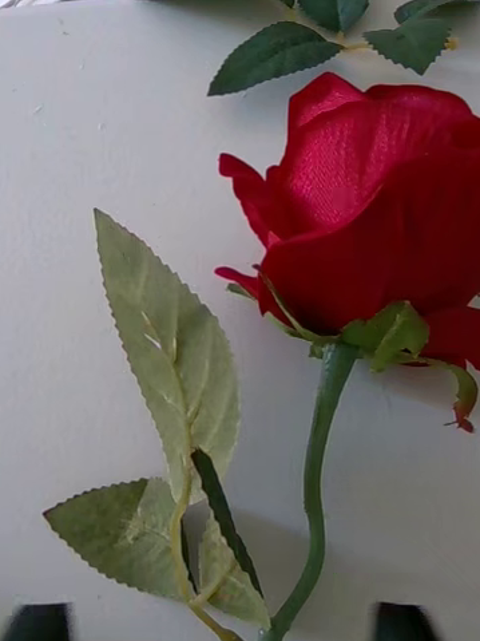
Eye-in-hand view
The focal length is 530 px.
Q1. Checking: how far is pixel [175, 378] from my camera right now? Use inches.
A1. Roughly 5.3 inches from the viewpoint.

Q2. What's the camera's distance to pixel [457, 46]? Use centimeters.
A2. Roughly 23.1 centimeters from the viewpoint.

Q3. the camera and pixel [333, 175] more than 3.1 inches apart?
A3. yep

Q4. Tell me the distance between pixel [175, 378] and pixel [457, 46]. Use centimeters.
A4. ~19.4 centimeters

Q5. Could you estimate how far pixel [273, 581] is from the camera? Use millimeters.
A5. About 149 millimeters.

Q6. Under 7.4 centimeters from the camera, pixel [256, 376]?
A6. nope

